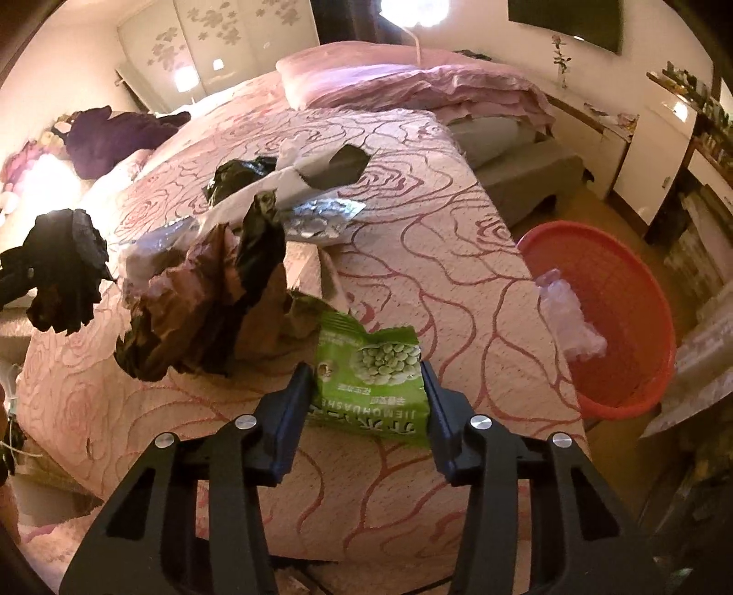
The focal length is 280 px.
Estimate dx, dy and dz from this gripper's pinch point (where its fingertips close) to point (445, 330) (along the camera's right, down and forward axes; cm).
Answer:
(4.1, -2.1, 1.4)

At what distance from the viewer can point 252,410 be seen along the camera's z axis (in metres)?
0.130

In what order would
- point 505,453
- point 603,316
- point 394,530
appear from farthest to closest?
point 603,316 > point 394,530 > point 505,453

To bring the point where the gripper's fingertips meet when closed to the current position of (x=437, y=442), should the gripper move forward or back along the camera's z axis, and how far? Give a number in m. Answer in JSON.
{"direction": "back", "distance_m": 0.050}

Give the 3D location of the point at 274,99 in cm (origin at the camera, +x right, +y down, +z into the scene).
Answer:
(-37.3, -84.5, 91.3)

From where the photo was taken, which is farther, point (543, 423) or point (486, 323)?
point (486, 323)

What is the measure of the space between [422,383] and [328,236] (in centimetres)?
9.4

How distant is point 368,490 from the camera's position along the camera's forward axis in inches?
4.08

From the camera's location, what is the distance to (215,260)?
109mm

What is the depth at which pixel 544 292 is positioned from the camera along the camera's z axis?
24.6cm

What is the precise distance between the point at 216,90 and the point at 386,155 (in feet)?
11.914

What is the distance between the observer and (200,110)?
1264 millimetres

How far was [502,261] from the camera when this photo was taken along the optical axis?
0.161 metres

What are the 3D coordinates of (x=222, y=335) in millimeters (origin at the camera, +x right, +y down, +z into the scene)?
(-62, 15, 113)

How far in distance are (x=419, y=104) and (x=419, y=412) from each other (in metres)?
0.766

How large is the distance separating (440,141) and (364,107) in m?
0.449

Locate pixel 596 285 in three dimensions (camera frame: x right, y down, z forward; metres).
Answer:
(0.262, -0.018, 0.237)

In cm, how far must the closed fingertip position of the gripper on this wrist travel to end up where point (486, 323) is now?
7.0

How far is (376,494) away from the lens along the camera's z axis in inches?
4.02

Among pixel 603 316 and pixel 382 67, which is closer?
pixel 603 316

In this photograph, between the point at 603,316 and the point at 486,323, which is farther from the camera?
the point at 603,316

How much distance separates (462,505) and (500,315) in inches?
3.95

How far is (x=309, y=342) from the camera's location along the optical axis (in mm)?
148

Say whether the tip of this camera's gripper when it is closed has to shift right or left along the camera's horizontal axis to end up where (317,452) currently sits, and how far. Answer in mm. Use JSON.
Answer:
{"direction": "left", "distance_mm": 22}

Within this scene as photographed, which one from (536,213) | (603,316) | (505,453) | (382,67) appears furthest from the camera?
(536,213)

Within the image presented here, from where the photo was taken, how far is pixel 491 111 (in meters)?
0.647

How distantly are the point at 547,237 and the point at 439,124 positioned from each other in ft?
0.623
